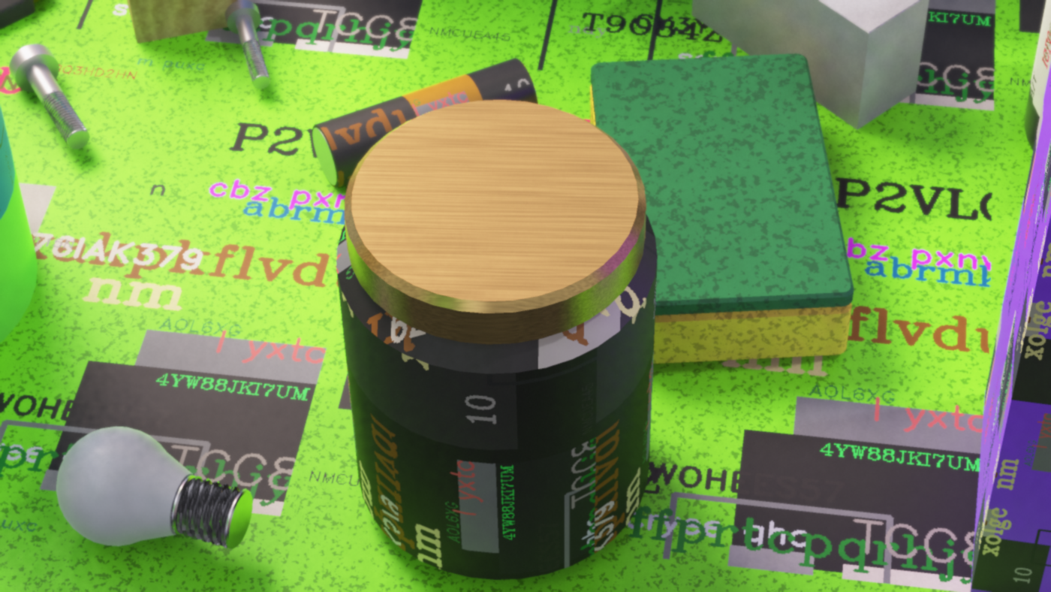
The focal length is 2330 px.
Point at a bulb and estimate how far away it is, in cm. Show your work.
Position in the image: (144, 493)
Edges: (153, 538), (156, 440)
Size in the image = sqrt((156 - 153)**2 + (538 - 440)**2) = 98 px
Physical size ~ 2.6 cm
Depth = focal length * physical size / size in the image = 2330 * 2.6 / 98 = 61.8 cm
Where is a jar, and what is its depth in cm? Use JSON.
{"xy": [499, 336], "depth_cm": 55.8}
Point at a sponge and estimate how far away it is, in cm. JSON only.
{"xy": [733, 203], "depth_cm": 69.0}
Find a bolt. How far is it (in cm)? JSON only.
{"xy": [245, 26], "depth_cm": 77.7}
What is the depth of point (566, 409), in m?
0.579
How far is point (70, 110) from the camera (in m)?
0.746
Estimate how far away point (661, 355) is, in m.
0.679
